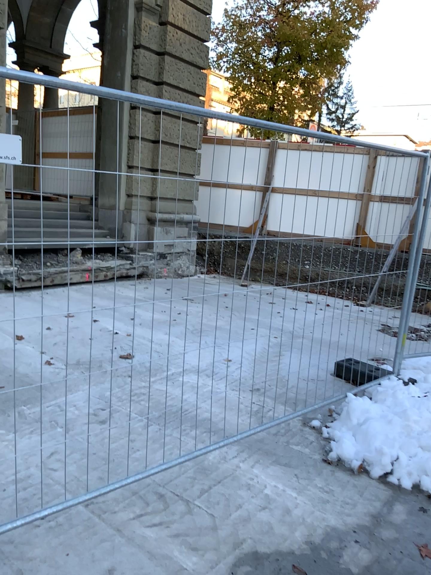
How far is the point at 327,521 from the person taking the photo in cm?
240

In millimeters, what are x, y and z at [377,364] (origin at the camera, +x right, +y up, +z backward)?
(1491, -758, -4402)

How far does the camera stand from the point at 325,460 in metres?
2.96

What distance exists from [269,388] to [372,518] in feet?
5.31

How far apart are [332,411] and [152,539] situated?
179 centimetres

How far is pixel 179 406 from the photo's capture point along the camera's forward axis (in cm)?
357

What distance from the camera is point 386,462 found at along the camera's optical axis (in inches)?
112

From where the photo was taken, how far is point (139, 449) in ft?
9.78

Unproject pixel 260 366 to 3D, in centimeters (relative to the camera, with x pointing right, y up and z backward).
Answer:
(42, -78, -441)

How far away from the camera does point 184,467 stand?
2791 millimetres

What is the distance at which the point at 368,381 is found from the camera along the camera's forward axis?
413 cm

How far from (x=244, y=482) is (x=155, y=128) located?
1.94 metres

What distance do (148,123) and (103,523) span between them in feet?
6.13

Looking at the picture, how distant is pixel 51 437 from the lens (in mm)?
2795

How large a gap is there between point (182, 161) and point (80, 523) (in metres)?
1.77

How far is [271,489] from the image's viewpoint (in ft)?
8.63

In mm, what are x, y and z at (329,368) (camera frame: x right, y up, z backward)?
(1066, -805, -4434)
